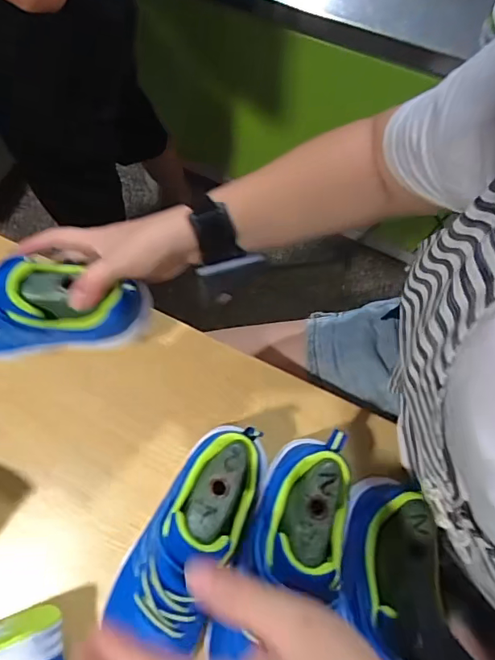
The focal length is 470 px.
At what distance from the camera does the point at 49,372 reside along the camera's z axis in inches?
19.88

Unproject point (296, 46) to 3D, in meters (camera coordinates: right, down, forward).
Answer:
(0.093, -0.542, 0.844)

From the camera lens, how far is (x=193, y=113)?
0.95 metres

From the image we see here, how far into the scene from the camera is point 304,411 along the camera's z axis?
0.51 metres

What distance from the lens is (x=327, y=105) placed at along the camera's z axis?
3.336ft

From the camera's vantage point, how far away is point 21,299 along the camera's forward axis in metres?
0.38

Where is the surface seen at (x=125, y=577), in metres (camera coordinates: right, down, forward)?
(-0.109, 0.212, 0.433)

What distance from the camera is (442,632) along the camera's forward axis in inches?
12.45

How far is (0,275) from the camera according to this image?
1.283ft

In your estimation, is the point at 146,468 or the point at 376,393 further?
the point at 376,393

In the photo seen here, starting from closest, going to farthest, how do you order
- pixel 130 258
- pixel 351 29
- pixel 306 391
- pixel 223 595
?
pixel 223 595
pixel 130 258
pixel 306 391
pixel 351 29

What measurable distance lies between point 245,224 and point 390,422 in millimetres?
250

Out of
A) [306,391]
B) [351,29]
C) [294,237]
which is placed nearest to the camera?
[294,237]

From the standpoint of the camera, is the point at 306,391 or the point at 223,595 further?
the point at 306,391

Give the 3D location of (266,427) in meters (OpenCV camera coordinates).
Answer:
(0.017, 0.098, 0.507)

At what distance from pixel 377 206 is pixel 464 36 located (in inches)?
22.87

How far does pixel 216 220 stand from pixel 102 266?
10.8 centimetres

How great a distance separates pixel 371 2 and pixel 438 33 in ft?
0.41

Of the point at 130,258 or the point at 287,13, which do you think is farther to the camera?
the point at 287,13

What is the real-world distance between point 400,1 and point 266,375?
0.69 metres

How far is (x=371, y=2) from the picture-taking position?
29.10 inches

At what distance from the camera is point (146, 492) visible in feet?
1.58

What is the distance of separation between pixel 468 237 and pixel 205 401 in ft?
1.01
